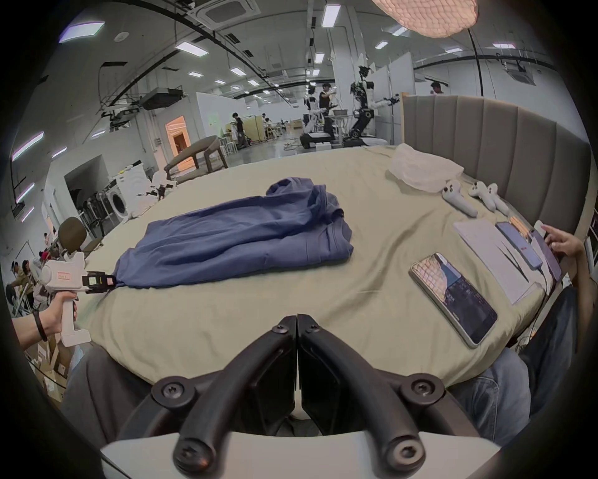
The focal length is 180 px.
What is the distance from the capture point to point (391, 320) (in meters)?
0.178

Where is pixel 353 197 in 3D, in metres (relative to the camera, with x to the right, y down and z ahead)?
(0.141, -0.110, 0.434)

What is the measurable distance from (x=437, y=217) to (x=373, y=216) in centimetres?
15.4

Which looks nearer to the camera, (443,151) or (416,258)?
(416,258)

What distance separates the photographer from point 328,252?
0.878 ft

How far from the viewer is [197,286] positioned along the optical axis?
265 mm

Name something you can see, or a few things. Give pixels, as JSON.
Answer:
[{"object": "smartphone", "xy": [453, 297]}, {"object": "padded headboard", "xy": [485, 142]}]

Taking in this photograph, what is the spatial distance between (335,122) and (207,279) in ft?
14.359

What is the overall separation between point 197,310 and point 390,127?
156.07 inches

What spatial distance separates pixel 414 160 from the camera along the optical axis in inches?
17.59

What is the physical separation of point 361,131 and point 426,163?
2.372m

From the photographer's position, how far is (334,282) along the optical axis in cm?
23.9

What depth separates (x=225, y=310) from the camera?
22.4 centimetres

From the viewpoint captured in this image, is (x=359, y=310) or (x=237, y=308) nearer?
(x=359, y=310)

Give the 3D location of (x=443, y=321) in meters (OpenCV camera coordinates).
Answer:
(0.176, 0.100, 0.154)

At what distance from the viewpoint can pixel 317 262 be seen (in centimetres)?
26.8

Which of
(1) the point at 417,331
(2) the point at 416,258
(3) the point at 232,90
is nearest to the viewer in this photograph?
(1) the point at 417,331

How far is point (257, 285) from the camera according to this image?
25.5 centimetres
